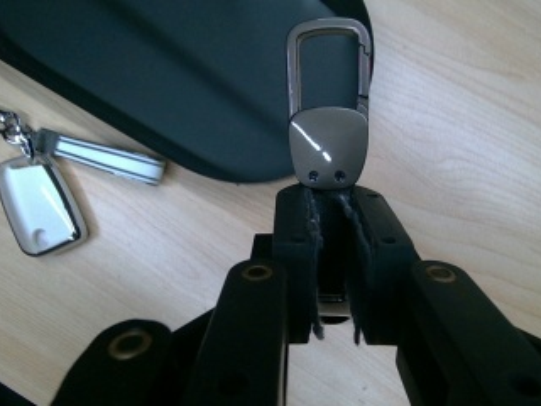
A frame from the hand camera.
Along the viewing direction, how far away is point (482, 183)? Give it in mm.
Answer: 235 millimeters
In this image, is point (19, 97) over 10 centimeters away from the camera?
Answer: yes
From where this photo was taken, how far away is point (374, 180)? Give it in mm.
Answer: 241 millimeters
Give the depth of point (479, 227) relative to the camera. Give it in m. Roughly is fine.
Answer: 0.24 meters
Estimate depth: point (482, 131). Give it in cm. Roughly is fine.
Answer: 23 centimeters
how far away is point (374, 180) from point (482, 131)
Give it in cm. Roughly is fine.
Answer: 8 centimeters
